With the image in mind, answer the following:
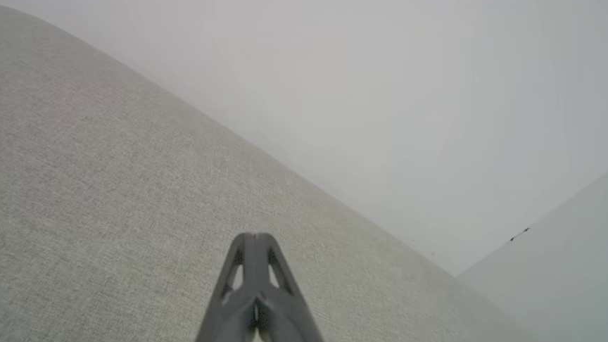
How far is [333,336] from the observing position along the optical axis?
0.798 feet

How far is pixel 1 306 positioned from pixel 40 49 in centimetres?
25.5

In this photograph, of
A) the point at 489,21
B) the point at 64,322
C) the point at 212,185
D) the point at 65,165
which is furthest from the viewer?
the point at 489,21

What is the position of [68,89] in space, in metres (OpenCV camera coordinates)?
(-0.197, -0.070, 0.266)

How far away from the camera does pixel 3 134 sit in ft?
0.640

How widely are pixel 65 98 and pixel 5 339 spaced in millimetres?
195

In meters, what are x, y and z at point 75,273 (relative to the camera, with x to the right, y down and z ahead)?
(-0.120, 0.054, 0.164)

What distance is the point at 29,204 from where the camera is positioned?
0.172m

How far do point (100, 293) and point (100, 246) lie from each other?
0.094 feet

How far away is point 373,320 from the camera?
0.940ft

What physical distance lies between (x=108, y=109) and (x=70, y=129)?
0.160ft

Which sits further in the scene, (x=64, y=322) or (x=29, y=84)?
(x=29, y=84)

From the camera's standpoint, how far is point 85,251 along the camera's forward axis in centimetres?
17.4

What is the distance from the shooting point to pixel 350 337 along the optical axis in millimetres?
255

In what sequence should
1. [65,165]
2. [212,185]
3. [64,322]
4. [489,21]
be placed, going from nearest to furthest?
[64,322] < [65,165] < [212,185] < [489,21]

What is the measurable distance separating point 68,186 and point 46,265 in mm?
57

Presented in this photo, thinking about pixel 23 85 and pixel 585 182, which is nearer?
pixel 23 85

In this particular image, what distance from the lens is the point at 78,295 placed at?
15.8 cm

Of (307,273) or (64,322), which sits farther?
(307,273)

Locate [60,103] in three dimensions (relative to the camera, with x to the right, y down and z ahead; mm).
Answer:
(-190, -54, 248)

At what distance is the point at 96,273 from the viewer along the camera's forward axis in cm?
17.0

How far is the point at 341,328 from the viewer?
0.256 metres

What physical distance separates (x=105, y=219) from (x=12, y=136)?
8.5 centimetres
